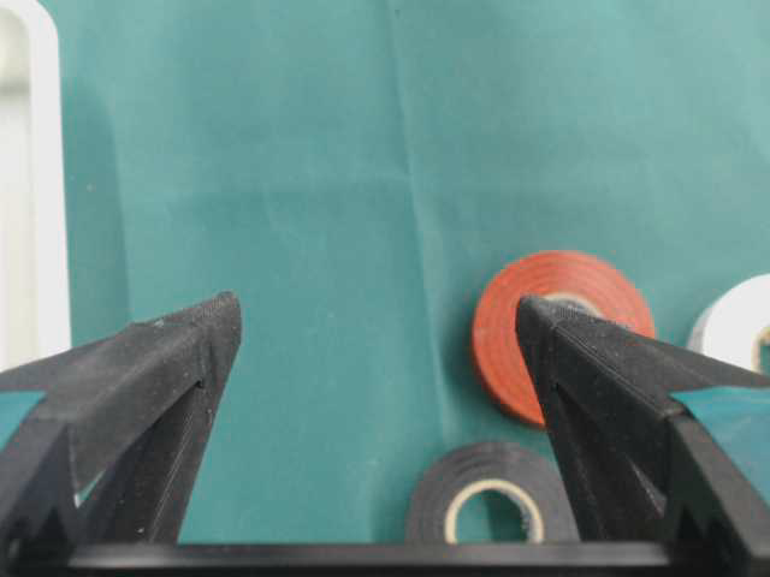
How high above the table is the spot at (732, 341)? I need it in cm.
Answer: 1.7
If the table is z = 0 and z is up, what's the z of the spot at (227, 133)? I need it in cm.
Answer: 0.0
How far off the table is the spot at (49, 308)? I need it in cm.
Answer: 4.2
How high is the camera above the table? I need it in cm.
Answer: 32.2
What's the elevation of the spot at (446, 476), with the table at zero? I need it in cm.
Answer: 1.9
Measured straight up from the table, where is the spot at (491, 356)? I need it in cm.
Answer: 1.8
